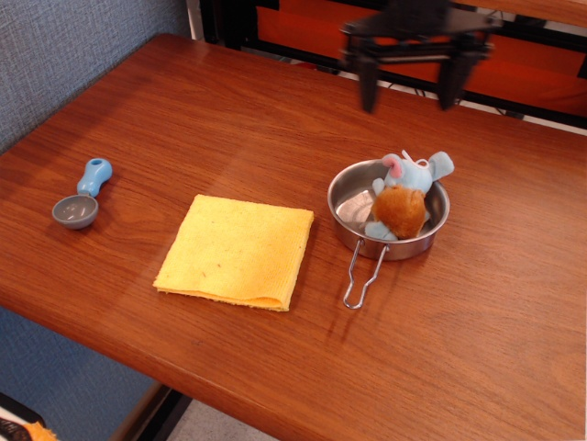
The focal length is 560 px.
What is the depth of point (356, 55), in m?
0.378
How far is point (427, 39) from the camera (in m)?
0.361
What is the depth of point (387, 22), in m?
0.368
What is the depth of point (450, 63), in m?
0.389
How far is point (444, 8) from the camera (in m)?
0.345
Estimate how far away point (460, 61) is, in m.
0.375
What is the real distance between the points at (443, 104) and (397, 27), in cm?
7.5
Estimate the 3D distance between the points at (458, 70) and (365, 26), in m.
0.071
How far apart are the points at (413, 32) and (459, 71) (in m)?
0.048
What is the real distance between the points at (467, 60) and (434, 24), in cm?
3.8
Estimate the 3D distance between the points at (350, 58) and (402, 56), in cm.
3.5
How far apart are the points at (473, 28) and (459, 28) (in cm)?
0.9
